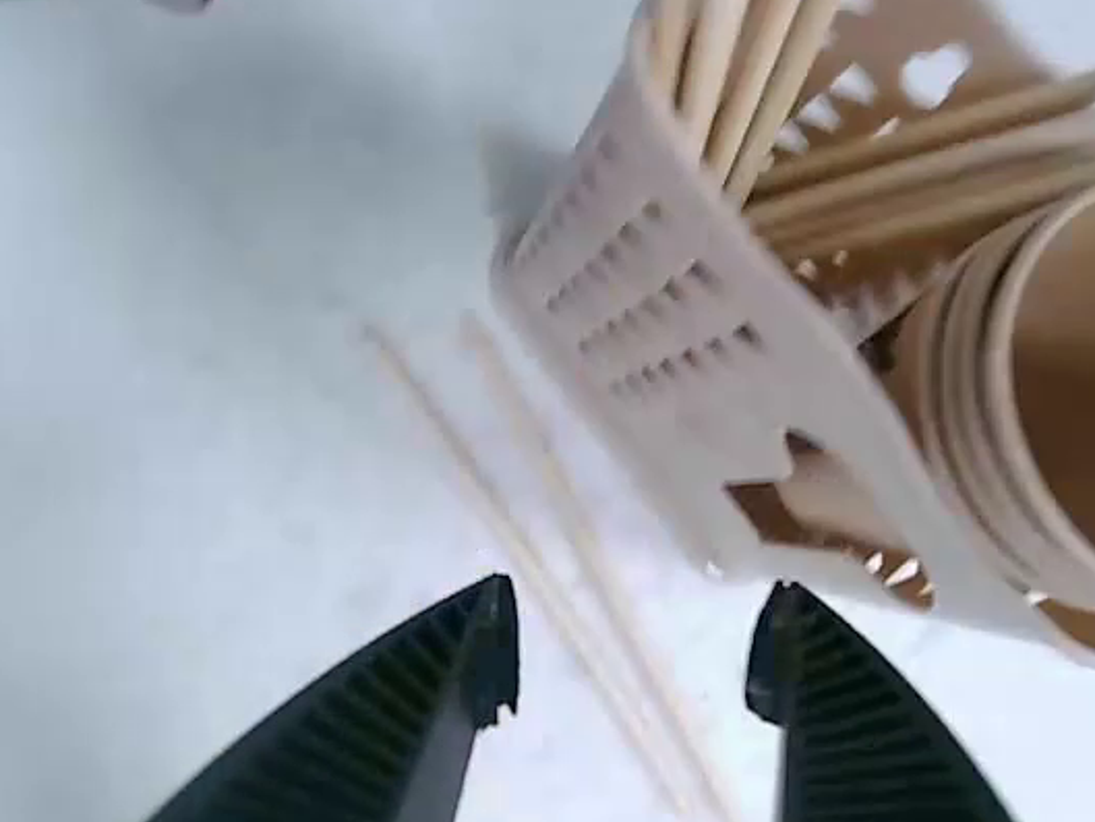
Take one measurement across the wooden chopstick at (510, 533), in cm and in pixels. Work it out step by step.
Physical size ≈ 20.1 cm
Opposite edges: (376, 327), (689, 808)
Apparent size = √((689 − 376)² + (808 − 327)²) = 574 px
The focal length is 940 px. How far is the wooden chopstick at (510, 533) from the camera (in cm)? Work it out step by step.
Depth = focal length × physical size ÷ apparent size = 940 × 20.1 ÷ 574 = 32.9 cm
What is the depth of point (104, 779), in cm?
29.3
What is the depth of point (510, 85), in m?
0.346
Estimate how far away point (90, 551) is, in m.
0.298
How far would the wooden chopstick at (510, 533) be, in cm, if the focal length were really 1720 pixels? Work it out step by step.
Depth = focal length × physical size ÷ apparent size = 1720 × 20.1 ÷ 574 = 60.2 cm
